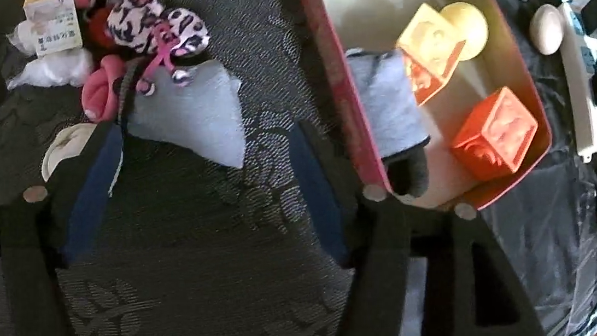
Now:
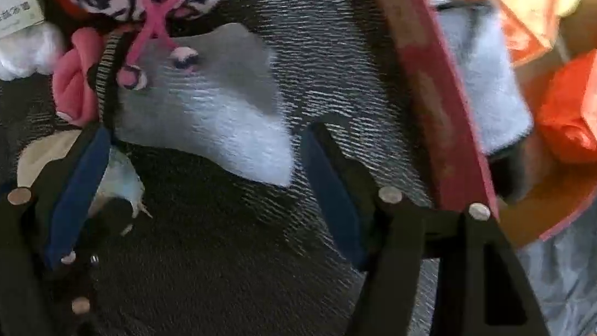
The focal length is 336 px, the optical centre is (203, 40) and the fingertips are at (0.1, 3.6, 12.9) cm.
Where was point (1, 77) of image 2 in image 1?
[39, 83]
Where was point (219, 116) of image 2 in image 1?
[200, 123]
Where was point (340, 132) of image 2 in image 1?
[284, 141]
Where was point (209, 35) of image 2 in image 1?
[198, 67]
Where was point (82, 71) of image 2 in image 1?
[108, 83]
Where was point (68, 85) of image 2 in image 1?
[96, 92]
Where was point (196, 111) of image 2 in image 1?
[185, 118]
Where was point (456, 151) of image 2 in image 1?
[363, 155]
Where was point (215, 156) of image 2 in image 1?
[195, 150]
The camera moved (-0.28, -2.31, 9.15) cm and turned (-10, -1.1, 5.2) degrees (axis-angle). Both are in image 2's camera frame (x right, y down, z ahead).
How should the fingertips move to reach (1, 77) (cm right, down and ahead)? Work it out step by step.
Match in image 1: (39, 83)
Lens distortion: too large to triangulate
Depth ≈ 20.5 cm
Right of the camera ≈ -14.2 cm
Down from the camera ≈ 2.6 cm
From the fingertips = (right, down, depth) − fingertips = (-14.2, 2.6, 20.5) − (0.1, 3.6, 12.9) = (-14.3, -1.0, 7.6) cm
If I closed now, would that point be between the fingertips? no
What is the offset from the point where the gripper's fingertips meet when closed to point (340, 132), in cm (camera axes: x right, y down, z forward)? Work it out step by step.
Match in image 1: (284, 141)
Lens distortion: noticeable, but triangulation still works here
With the camera's turn undone = (284, 141) rotated by (10, 1.1, -5.2) degrees = (294, 72)
Disparity in y = 72 − 132 = -60 px
Pixels from centre = 72 − 40 = 32 px
Depth = (focal length × move down − pixels from centre × move ahead) ÷ disparity = (336 × (-2.31) − 32 × 9.15) ÷ (-60) = (-776.16 − 292.8) ÷ (-60) = -1068.96 ÷ (-60) = 17.8 cm
Right of the camera ≈ 8.0 cm
Down from the camera ≈ 5.4 cm
From the fingertips = (right, down, depth) − fingertips = (8.0, 5.4, 17.8) − (0.1, 3.6, 12.9) = (7.9, 1.8, 4.9) cm
If I closed now, would that point be between the fingertips? no
